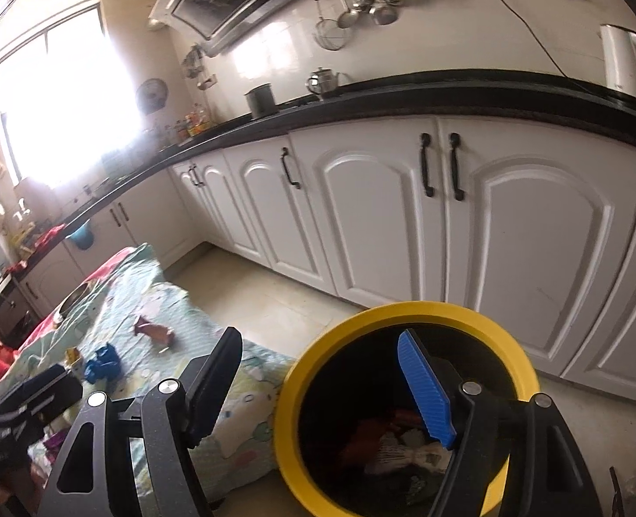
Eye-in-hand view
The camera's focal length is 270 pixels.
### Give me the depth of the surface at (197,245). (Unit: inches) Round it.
68 inches

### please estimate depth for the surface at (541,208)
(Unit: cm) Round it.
33 centimetres

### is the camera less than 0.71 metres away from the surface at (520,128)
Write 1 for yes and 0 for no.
1

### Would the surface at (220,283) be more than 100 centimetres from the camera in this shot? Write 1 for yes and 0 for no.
1

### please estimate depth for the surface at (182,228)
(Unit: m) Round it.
1.63 metres

